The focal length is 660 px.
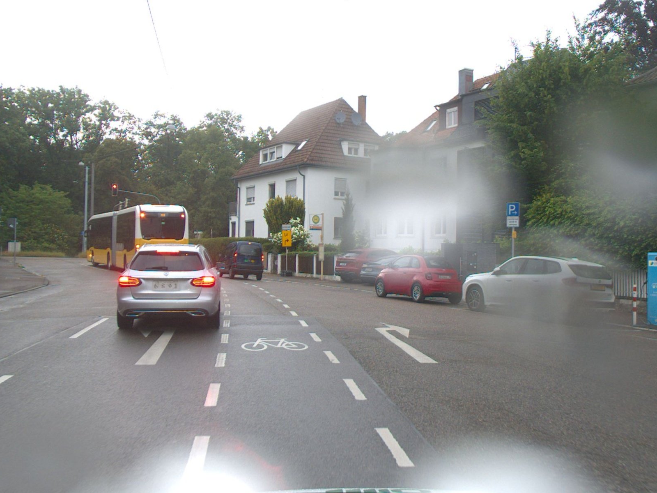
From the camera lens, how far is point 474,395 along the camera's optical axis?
6.66m

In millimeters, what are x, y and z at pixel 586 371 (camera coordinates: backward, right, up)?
(-8029, 3154, -1451)

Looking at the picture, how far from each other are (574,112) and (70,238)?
6856 centimetres

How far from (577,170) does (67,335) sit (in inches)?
744

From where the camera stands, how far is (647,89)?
2387 centimetres

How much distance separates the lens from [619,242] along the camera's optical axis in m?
19.4

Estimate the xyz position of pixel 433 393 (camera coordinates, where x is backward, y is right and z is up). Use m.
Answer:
(-6.60, 1.04, -1.40)

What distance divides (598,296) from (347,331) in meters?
8.22

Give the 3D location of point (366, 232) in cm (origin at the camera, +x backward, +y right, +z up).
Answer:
(-4330, 248, 89)

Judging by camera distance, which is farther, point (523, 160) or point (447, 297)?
point (523, 160)

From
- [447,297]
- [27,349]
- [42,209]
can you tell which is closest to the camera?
[27,349]

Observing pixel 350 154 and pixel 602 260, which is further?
pixel 350 154

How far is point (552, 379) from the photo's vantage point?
744cm

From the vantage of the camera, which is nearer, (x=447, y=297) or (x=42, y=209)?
(x=447, y=297)

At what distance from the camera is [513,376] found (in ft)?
25.0

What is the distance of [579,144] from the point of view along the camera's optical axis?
23.5 metres

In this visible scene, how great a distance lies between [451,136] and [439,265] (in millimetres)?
18171

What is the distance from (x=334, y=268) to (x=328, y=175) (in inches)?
657

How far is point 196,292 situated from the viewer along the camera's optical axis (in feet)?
35.7

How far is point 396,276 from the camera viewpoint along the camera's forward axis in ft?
75.1

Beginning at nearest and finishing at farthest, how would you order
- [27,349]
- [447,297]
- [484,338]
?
1. [27,349]
2. [484,338]
3. [447,297]

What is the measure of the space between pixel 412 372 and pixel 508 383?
1093 mm

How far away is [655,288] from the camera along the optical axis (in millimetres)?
16757
